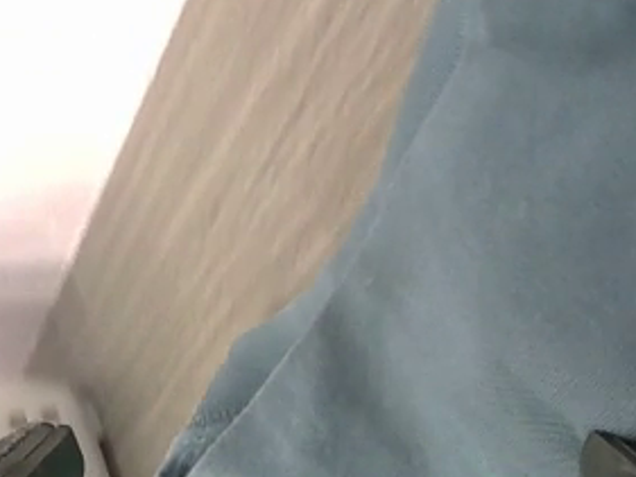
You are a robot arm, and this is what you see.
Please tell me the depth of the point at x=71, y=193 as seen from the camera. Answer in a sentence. Measured from the camera, the point at x=71, y=193 is 0.333 m away.
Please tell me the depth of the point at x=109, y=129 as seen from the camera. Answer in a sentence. Measured from the camera, the point at x=109, y=129 is 0.308 m away.
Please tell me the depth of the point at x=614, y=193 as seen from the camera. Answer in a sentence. Measured from the camera, the point at x=614, y=193 is 0.128 m away.
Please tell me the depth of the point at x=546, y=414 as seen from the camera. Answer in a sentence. Measured from the camera, the point at x=546, y=414 is 0.140 m away.
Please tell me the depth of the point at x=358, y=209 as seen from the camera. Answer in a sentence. Measured from the camera, the point at x=358, y=209 is 0.198 m away.
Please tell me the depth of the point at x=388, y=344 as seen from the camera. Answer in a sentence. Measured from the camera, the point at x=388, y=344 is 0.168 m away.
